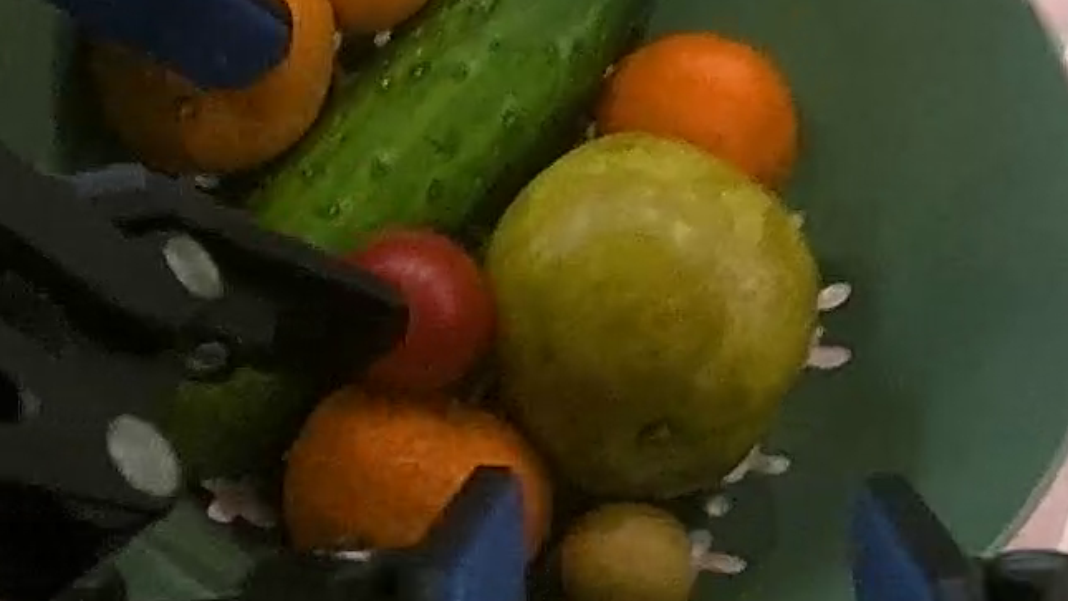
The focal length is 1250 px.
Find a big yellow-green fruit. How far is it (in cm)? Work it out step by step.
Location: (651, 280)
Opposite edges: (554, 464), (725, 165)
Apparent span = sqrt((725 - 554)**2 + (464 - 165)**2) = 344 px
Real span ~ 5.9 cm
Depth = focal length * real span / apparent span = 1250 * 5.9 / 344 = 21.4 cm
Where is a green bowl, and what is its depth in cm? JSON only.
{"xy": [946, 184], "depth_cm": 24.8}
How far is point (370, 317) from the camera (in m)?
0.146
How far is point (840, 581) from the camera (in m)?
0.198
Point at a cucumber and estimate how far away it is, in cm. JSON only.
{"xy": [477, 95], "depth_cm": 22.9}
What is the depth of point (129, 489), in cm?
8.5
